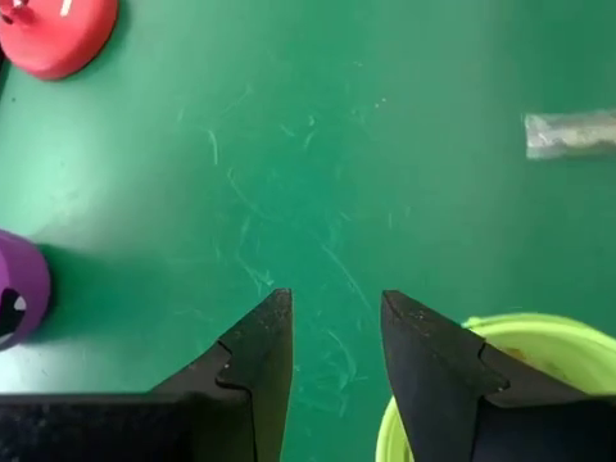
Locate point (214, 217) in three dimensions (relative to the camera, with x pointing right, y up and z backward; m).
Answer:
(-0.085, 0.012, -0.378)

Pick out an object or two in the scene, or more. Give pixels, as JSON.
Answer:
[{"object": "lime-green cup", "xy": [540, 366]}]

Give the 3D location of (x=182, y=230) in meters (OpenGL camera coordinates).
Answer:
(-0.117, 0.001, -0.385)

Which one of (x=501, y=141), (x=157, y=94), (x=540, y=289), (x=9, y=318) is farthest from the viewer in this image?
(x=157, y=94)

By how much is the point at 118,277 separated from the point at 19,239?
103mm

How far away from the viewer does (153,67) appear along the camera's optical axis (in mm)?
429

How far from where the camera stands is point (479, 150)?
326 millimetres

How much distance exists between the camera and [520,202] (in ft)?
1.021

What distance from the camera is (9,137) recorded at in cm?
46.8

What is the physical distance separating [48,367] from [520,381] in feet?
1.497

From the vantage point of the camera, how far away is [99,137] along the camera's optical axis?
433 millimetres

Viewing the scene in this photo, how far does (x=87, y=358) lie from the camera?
1.274ft

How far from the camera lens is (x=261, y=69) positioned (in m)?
0.393

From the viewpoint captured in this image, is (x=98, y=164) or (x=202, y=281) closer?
(x=202, y=281)

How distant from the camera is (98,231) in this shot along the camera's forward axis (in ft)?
1.349

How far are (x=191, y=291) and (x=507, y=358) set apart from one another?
1.094ft

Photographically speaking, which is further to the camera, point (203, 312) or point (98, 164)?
point (98, 164)

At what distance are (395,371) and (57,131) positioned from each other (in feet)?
1.595
